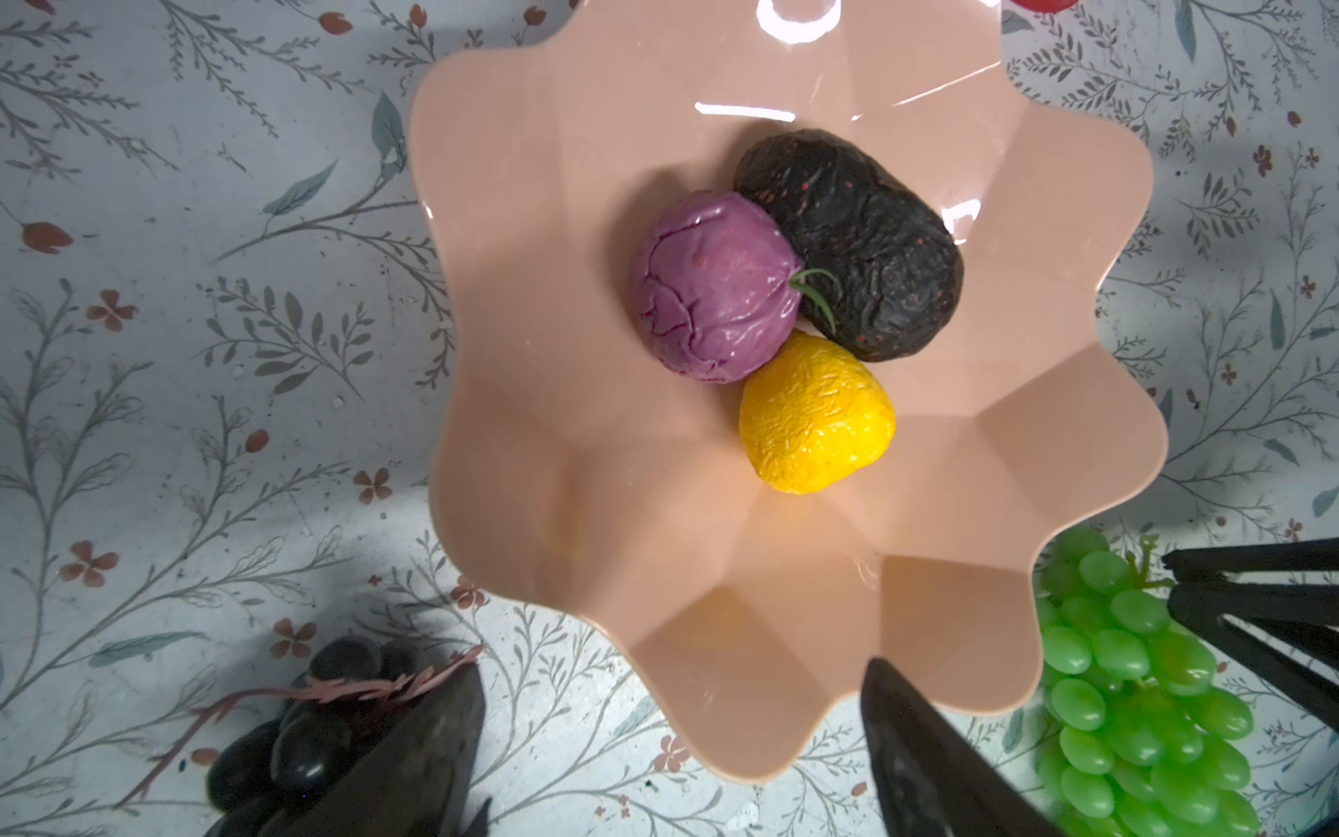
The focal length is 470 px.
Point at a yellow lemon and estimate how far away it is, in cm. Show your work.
Location: (816, 411)
Opposite edges: (759, 475), (864, 365)
Span in pixels = sqrt((864 - 759)^2 + (475 - 365)^2) = 152 px
True span ≈ 4.9 cm
Depth = focal length * true span / span in pixels = 470 * 4.9 / 152 = 15.2 cm
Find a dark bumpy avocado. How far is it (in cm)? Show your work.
Location: (858, 224)
Opposite edges: (744, 155), (942, 326)
Span in pixels = sqrt((942 - 744)^2 + (326 - 155)^2) = 262 px
True span ≈ 8.9 cm
Depth = focal length * true span / span in pixels = 470 * 8.9 / 262 = 16.0 cm
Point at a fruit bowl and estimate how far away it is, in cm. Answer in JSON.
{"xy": [607, 510], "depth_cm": 15.6}
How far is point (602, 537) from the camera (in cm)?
15.0
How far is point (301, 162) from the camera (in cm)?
16.3
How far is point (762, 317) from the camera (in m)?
0.145
